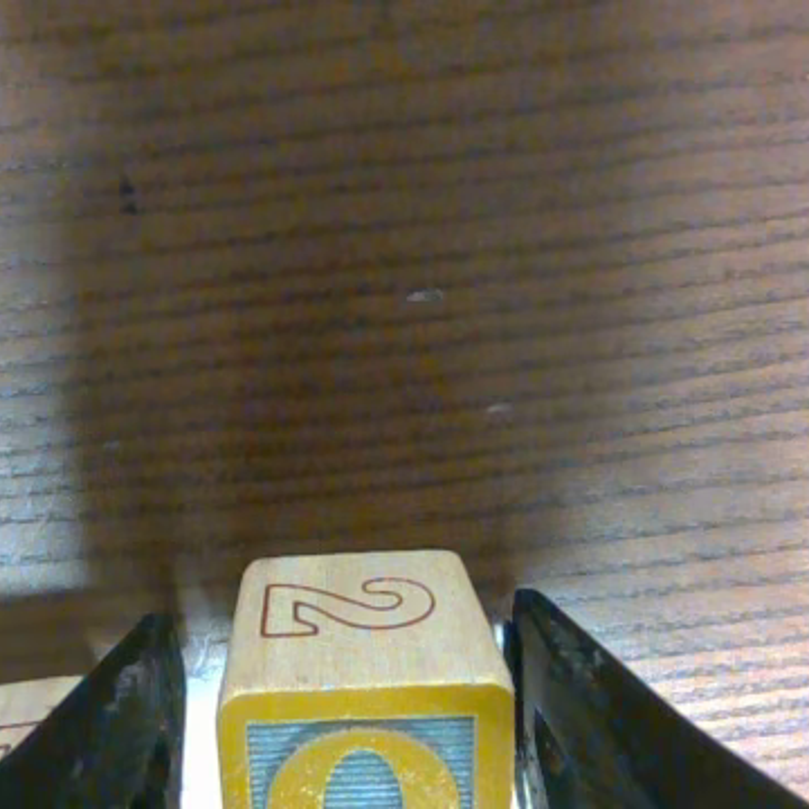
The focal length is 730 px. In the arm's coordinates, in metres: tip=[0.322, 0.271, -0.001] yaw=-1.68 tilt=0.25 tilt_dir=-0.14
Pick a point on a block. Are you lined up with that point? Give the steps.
Block: pixel (367, 693)
Spot straight below the gripper: (326, 669)
Error right in the picture ≈ 0.005 m
Error up in the picture ≈ 0.009 m (measured in the arm's xy plane; from this camera angle, the point appears below the landing spot)
Picture right, in the arm's axes = (cos(yaw), sin(yaw)) = (cos(-1.68), sin(-1.68)) = (-0.109, -0.994)
Picture up, in the arm's axes = (-sin(yaw), cos(yaw)) = (0.994, -0.109)
Move = error right · picture right + error up · picture up = 0.005 · (-0.109, -0.994) + 0.009 · (0.994, -0.109) = (0.008, -0.006) m
New position = tip + move = (0.322, 0.271) + (0.008, -0.006) = (0.330, 0.265) m
Length of the move = √(0.008² + (-0.006)²) = 0.010 m
Lined up (within 0.02 m)? 0.010 < 0.02, so yes
